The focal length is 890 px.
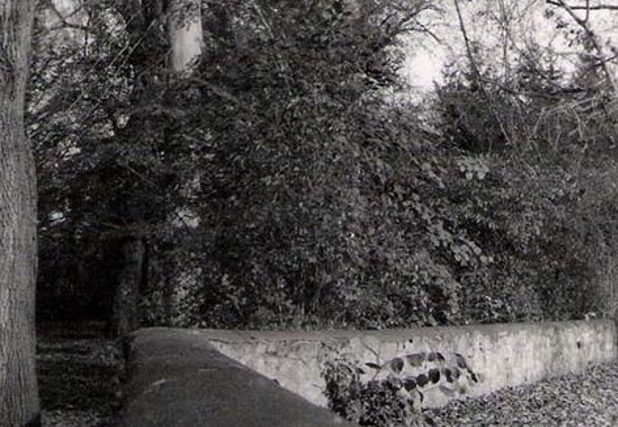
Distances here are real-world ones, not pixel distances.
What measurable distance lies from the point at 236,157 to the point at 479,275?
4.04 metres

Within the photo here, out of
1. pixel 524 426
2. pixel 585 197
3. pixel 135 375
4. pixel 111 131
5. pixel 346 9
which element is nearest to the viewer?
pixel 135 375

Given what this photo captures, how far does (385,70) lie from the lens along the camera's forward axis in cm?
931

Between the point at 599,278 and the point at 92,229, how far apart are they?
7.55m

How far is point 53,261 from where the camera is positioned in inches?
587

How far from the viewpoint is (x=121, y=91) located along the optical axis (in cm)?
1082

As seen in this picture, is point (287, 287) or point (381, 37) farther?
point (381, 37)

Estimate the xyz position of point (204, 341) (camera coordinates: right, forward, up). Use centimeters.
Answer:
(-70, 594, -85)

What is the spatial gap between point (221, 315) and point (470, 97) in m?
6.23

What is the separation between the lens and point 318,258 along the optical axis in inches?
310

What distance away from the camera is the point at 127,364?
5497 millimetres

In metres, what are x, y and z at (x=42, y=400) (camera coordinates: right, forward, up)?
(-2.84, 9.40, -1.98)

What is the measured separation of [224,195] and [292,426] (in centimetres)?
604

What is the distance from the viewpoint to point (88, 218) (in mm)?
11336

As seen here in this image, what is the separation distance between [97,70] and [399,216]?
437cm

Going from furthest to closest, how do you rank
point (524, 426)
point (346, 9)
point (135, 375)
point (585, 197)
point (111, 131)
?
point (585, 197)
point (111, 131)
point (346, 9)
point (524, 426)
point (135, 375)

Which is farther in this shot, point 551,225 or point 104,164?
point 551,225

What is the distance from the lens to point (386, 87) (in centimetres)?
941

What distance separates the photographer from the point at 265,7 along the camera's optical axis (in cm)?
1083

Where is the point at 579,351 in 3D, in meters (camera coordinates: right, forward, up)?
(3.53, 11.61, -1.80)

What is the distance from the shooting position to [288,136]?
7.93 m

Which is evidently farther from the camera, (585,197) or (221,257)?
(585,197)

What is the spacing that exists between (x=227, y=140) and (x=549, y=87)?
7.56 m
